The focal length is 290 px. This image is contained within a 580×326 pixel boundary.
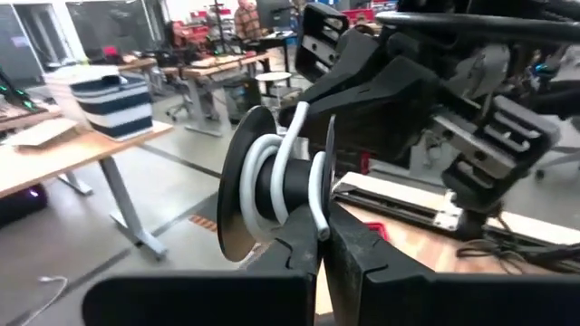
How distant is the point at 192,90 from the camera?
3.70m

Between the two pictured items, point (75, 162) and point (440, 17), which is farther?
point (75, 162)

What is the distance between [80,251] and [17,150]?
35.31 inches

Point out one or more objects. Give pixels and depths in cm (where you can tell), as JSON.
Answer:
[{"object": "cords", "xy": [279, 176]}, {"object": "small black disc", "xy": [232, 188], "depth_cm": 10.8}]

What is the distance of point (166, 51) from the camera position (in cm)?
360.6

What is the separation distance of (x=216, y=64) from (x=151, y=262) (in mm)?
2381

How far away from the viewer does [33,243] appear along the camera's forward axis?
2200 mm

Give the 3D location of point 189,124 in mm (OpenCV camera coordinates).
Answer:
(-1485, -596, 4272)

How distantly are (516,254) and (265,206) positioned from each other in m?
0.77

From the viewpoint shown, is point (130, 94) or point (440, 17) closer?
point (440, 17)

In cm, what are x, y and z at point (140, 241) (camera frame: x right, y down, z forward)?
(-110.1, 55.5, 212.8)

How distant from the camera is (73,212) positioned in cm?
254.2

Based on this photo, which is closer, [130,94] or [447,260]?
[447,260]

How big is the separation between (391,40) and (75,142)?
184.1cm

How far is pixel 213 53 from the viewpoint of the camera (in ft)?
13.08

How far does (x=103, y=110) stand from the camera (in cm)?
141.4

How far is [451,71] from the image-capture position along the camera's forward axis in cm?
17.6

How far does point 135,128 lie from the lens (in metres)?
1.55
